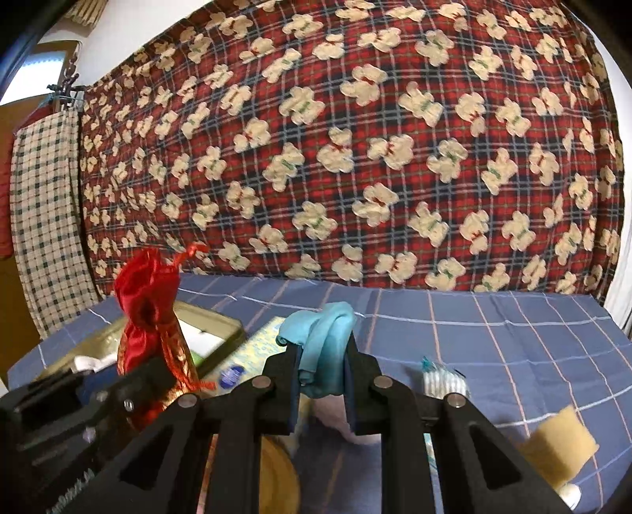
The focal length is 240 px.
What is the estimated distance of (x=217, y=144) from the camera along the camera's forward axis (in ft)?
1.292

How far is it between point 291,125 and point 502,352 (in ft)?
1.511

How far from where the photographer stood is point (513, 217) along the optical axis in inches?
12.57

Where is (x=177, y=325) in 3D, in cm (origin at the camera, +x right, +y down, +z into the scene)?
(-7.7, 2.9, 11.3)

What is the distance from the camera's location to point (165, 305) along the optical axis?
0.096 metres

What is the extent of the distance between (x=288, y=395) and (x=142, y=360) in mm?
79

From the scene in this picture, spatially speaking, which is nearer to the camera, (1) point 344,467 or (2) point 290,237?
(1) point 344,467

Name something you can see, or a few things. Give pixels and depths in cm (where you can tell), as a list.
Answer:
- yellow sponge [560, 451]
- teal cloth [324, 339]: 9.6 cm

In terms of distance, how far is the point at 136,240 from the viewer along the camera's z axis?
617 mm

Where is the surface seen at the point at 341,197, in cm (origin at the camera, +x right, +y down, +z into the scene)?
(3.7, -12.3, 38.9)

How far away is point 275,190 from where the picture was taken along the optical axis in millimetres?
407

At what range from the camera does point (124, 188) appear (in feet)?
1.640

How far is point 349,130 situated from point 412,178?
0.413 feet

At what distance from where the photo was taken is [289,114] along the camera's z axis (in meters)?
0.341

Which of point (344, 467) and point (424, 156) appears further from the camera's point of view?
point (424, 156)

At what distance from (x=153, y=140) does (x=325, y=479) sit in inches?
27.16

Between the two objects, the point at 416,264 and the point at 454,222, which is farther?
the point at 416,264

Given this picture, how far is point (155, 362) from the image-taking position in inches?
3.74
